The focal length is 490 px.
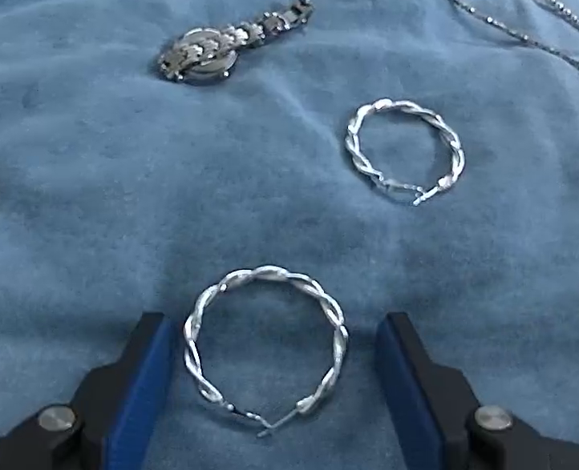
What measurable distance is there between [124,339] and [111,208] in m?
0.037

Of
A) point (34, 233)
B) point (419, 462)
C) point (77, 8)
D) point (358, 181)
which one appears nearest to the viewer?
point (419, 462)

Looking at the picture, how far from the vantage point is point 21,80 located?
0.474ft

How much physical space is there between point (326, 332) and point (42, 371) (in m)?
0.068

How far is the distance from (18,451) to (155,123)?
4.09 inches

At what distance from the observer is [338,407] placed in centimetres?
10.8

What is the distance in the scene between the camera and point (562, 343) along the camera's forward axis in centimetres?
12.1

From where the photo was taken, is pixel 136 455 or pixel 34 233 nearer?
pixel 136 455

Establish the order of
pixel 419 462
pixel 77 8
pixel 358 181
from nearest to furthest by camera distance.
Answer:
pixel 419 462, pixel 358 181, pixel 77 8

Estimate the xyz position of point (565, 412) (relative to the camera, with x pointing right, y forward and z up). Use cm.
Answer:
(7.3, 11.1, -4.9)

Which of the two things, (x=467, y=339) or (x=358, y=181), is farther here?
(x=358, y=181)

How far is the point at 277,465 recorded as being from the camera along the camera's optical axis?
0.325 feet

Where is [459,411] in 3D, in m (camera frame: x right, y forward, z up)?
(0.030, 0.080, -0.032)

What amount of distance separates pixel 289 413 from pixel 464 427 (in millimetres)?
43

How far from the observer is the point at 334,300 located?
0.393 feet

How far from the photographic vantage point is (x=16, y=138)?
13.2 centimetres

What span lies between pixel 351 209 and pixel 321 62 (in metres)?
0.063

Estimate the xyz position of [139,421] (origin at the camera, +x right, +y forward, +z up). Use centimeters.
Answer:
(-2.8, 8.6, -3.6)

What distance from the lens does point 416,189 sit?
14.3cm

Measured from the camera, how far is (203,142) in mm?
141

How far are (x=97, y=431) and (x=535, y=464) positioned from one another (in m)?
0.071

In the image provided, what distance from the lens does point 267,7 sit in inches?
7.13

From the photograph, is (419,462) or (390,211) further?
(390,211)
